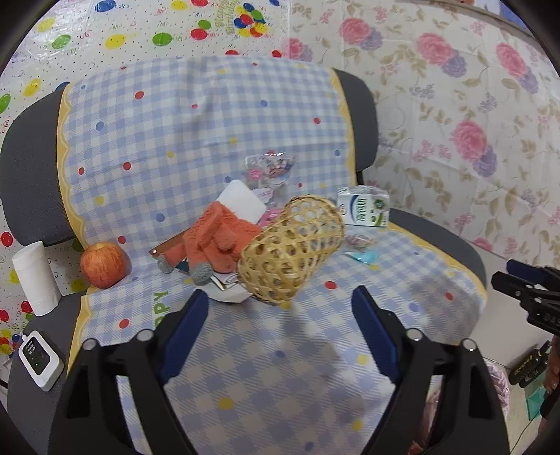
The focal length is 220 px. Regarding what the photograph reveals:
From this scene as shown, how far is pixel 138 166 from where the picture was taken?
0.257 meters

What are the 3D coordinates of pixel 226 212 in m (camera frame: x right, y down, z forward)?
(-0.069, -0.032, 0.277)

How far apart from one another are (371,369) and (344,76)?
0.570 m

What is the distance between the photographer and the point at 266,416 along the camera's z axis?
0.119m

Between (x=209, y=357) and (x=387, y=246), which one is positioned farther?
(x=387, y=246)

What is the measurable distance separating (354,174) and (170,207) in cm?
39.8

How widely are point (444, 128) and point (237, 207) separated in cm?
56.5

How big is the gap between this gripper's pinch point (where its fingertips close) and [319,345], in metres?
0.087

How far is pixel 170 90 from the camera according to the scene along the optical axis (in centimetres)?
24.6

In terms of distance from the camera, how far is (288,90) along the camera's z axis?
1.157 ft

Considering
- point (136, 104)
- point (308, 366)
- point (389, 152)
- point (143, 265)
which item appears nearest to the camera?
point (308, 366)

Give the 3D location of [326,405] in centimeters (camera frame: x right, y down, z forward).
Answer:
(3.7, 13.3, 12.8)

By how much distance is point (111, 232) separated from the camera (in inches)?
10.79

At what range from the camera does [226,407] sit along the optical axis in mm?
126

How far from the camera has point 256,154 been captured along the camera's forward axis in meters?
0.356

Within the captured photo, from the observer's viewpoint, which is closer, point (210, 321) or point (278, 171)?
point (210, 321)

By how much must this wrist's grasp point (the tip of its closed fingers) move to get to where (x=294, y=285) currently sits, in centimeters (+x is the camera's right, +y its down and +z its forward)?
(1.4, 1.0, 6.3)

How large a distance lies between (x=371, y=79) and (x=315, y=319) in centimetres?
65.2

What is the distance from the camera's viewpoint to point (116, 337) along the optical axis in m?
0.176

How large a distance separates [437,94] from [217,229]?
2.058 feet

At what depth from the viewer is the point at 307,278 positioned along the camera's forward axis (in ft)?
0.686

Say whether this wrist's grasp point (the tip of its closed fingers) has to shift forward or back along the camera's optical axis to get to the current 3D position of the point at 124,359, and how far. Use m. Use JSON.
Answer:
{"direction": "back", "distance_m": 0.076}

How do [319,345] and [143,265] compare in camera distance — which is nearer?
[319,345]

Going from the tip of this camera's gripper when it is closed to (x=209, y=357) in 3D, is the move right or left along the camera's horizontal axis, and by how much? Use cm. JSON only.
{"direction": "left", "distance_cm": 6.3}

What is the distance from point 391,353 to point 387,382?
13.2 centimetres

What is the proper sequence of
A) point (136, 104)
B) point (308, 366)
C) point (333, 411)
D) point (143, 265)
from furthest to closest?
point (143, 265) > point (136, 104) > point (308, 366) > point (333, 411)

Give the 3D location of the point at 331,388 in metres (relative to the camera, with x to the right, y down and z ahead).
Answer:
(0.042, 0.122, 0.139)
